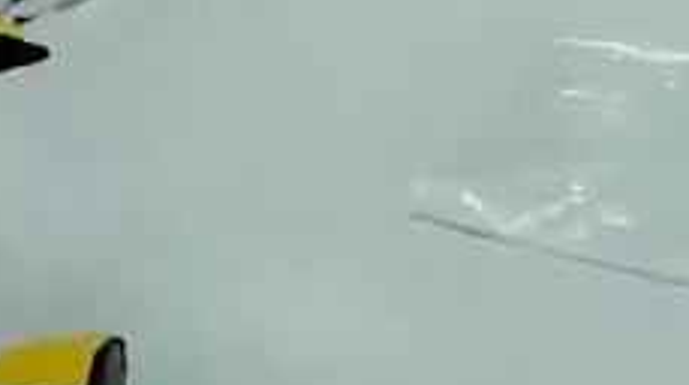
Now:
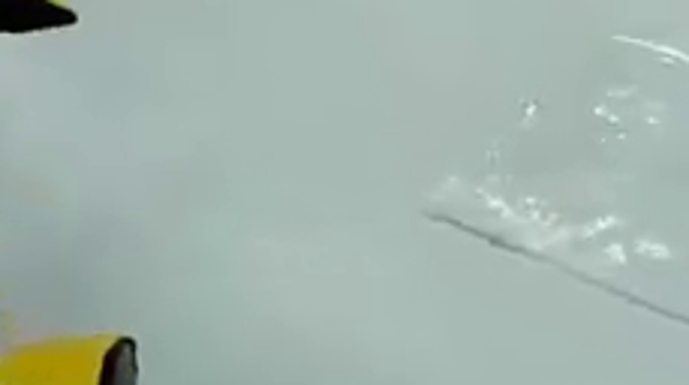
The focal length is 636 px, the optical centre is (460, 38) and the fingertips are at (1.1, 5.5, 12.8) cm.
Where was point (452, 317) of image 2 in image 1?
[438, 302]
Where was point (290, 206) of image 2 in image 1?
[271, 223]
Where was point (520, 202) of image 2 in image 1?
[489, 196]
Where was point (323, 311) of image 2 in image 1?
[314, 312]
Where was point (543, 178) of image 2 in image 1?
[508, 173]
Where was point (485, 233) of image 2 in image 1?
[460, 225]
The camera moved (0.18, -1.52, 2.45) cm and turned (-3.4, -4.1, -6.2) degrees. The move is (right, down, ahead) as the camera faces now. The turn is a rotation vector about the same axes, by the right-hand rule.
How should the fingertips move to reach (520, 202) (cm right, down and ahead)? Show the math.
Match in image 1: (489, 196)
Lens distortion: small
With the camera's turn undone = (489, 196) rotated by (3.4, 4.1, 6.2) degrees = (519, 162)
Parallax in y = 162 - 202 = -40 px
Pixels from centre = 162 - 38 = 124 px
Depth = (focal length * move down - pixels from centre * move ahead) / parallax = (636 * (-1.52) - 124 * 2.45) / (-40) = (-966.72 - 303.8) / (-40) = -1270.52 / (-40) = 31.8 cm
Right of the camera ≈ 3.1 cm
Down from the camera ≈ 8.5 cm
Offset = (right, down, depth) - fingertips = (3.1, 8.5, 31.8) - (1.1, 5.5, 12.8) = (2.0, 3.0, 19.0) cm
Would closing now pinch that exact spot? no
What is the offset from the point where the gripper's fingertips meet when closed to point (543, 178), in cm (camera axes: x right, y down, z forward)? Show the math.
Match in image 1: (508, 173)
Lens distortion: small
With the camera's turn undone = (508, 173) rotated by (3.4, 4.1, 6.2) degrees = (540, 142)
Parallax in y = 142 - 178 = -36 px
Pixels from centre = 142 - 38 = 104 px
Depth = (focal length * move down - pixels from centre * move ahead) / parallax = (636 * (-1.52) - 104 * 2.45) / (-36) = (-966.72 - 254.8) / (-36) = -1221.52 / (-36) = 33.9 cm
Right of the camera ≈ 4.5 cm
Down from the camera ≈ 7.7 cm
Offset = (right, down, depth) - fingertips = (4.5, 7.7, 33.9) - (1.1, 5.5, 12.8) = (3.4, 2.2, 21.1) cm
Would closing now pinch that exact spot? no
